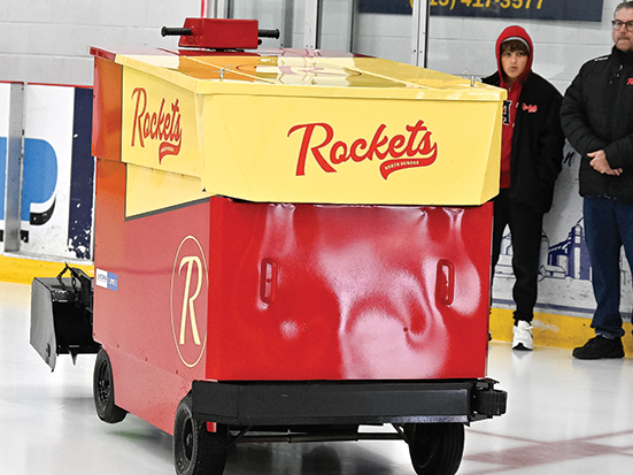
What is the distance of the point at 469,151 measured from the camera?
727 cm

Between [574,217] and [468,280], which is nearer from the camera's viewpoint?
[468,280]

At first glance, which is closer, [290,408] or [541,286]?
[290,408]

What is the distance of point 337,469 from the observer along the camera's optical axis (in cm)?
796

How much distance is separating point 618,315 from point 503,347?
79 cm

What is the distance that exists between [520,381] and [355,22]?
16.8 ft

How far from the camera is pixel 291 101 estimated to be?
702 centimetres

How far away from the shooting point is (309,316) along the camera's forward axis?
722 cm

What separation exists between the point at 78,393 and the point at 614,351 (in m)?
3.78

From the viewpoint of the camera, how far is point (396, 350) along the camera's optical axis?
24.2ft

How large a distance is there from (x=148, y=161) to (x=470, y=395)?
135 centimetres

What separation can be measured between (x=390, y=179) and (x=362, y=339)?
0.49 m

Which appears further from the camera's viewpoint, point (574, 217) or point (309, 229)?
point (574, 217)

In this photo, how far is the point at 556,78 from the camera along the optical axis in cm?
1586

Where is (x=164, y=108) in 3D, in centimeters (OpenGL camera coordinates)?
(-47, 39, -769)

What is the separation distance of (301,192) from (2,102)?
1010 cm

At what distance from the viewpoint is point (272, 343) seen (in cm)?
716

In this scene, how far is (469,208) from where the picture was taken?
743 cm

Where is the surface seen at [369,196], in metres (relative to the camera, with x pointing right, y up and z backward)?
(0.15, 0.12, -7.16)

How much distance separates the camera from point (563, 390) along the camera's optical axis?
1116cm

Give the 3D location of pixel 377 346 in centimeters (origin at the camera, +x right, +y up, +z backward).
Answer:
(18, -32, -733)
